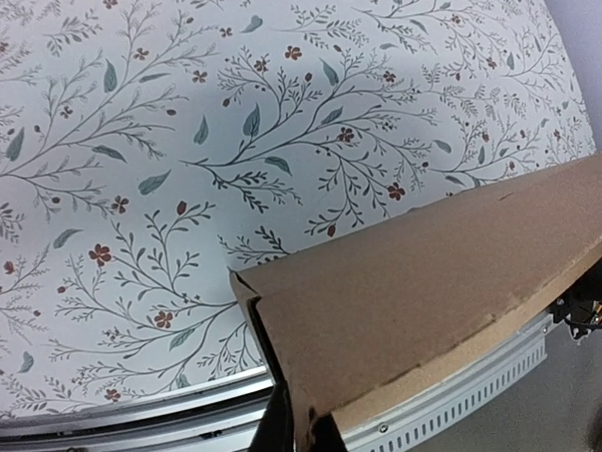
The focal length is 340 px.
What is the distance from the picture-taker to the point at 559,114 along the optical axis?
412mm

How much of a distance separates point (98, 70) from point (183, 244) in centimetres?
18.3

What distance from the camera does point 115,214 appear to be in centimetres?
25.7

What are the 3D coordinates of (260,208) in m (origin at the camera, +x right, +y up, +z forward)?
(-0.035, 0.015, 0.289)

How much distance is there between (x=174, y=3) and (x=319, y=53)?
155 mm

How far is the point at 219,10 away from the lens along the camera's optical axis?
0.925ft

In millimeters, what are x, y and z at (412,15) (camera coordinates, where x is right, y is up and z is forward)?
(135, 252, 340)

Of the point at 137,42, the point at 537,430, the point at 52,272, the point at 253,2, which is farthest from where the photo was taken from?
the point at 537,430

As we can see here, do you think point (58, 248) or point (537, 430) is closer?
point (58, 248)

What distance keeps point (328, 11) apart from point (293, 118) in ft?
0.44

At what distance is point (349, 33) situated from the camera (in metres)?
0.32

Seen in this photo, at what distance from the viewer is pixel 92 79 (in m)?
0.25

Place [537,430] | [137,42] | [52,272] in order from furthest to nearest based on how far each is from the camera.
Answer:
[537,430]
[137,42]
[52,272]

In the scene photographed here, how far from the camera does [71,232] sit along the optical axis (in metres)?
0.25

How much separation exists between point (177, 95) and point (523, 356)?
51.8 cm

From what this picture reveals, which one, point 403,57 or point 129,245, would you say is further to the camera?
point 403,57

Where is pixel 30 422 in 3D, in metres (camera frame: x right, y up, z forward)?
(-0.266, -0.196, 0.222)

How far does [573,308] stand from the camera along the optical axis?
1.296 feet

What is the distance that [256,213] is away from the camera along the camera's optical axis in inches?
11.36

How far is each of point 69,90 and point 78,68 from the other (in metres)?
0.02

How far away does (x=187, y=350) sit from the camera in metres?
0.27

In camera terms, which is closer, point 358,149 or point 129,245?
point 129,245

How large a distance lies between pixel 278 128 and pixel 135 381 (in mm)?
262
